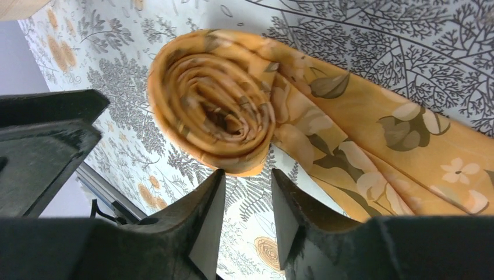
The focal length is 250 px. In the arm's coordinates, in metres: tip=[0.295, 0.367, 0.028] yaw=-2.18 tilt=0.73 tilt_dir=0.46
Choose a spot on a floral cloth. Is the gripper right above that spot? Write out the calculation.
Floral cloth: at (414, 45)
Going straight down, the gripper lands at: (252, 170)
Gap right in the picture ≈ 0.062 m
Gap up in the picture ≈ 0.076 m
Picture right, in the arm's axes = (cos(yaw), sin(yaw)) = (cos(-2.18), sin(-2.18)) = (-0.572, -0.820)
Picture up, in the arm's axes = (-sin(yaw), cos(yaw)) = (0.820, -0.572)
Move = gap right × picture right + gap up × picture up = 0.062 × (-0.572, -0.820) + 0.076 × (0.820, -0.572) = (0.027, -0.094) m
New position = tip + move = (0.295, 0.367) + (0.027, -0.094) = (0.322, 0.273) m
Distance to move = √(0.027² + (-0.094)²) = 0.098 m
Lined up (within 0.02 m)? 0.098 ≥ 0.02, so no
